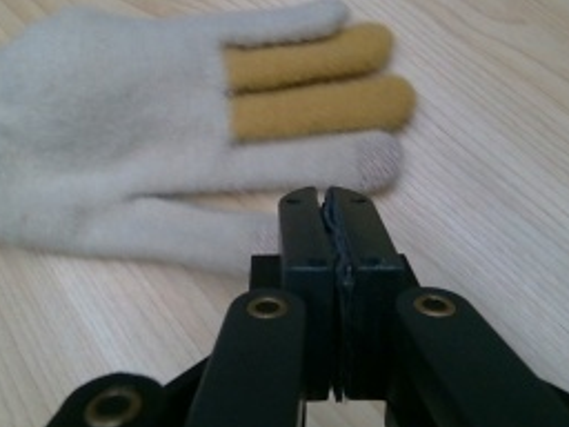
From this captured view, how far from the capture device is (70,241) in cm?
17.1

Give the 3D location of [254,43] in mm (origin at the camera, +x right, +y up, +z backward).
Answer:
(-11, 65, -181)

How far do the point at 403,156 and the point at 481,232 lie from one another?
0.037m

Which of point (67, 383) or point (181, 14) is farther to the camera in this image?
point (181, 14)

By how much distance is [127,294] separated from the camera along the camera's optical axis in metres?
0.165

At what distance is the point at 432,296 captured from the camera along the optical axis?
2.85 inches

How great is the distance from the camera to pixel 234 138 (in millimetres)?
176

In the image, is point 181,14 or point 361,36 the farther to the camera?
point 181,14

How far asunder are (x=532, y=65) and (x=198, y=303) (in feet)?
0.488

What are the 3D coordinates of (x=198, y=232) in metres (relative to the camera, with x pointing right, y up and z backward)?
(-0.030, -0.006, -0.169)

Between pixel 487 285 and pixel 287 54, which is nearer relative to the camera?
pixel 487 285

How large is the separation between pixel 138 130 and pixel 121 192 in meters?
0.024

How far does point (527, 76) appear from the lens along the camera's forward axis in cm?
17.7

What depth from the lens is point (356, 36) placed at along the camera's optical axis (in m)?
0.180

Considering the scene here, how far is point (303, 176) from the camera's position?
172mm

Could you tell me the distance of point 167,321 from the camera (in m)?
0.162

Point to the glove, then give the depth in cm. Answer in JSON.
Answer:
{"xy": [112, 138], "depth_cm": 17.2}

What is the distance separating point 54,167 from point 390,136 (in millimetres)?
122
